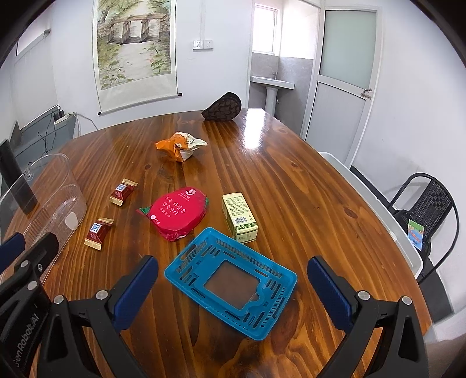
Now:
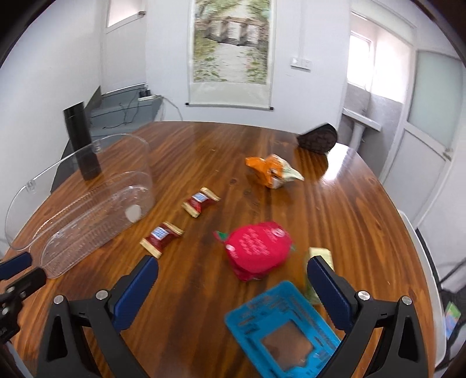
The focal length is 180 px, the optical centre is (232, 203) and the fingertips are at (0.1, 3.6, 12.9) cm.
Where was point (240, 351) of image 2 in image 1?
[192, 303]
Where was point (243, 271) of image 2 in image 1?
[168, 232]
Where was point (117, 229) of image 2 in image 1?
[63, 241]
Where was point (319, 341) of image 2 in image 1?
[262, 272]
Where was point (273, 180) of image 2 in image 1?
[180, 154]
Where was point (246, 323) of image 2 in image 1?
[186, 275]
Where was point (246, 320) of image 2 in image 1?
[185, 273]
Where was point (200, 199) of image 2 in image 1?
[121, 188]
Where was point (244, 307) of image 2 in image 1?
[178, 261]
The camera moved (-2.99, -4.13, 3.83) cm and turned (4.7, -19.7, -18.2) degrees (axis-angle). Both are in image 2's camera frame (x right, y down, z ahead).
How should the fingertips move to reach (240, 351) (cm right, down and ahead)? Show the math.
Same point in image 1: (192, 303)
Lens distortion: too large to triangulate
Depth by eye ~ 14.8 cm
Right of the camera ~ 0.9 cm
Down from the camera ~ 16.4 cm
From the fingertips = (right, down, depth) - fingertips = (0.9, 16.4, 14.8) - (0.1, 3.6, 12.9) = (0.8, 12.8, 1.9) cm
Between the fingers? no
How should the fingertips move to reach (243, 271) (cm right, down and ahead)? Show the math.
Same point in image 1: (168, 232)
Lens distortion: too large to triangulate
Depth by eye ~ 21.5 cm
Right of the camera ~ 1.4 cm
Down from the camera ~ 8.5 cm
From the fingertips = (right, down, depth) - fingertips = (1.4, 8.5, 21.5) - (0.1, 3.6, 12.9) = (1.3, 4.9, 8.6) cm
Between the fingers? no
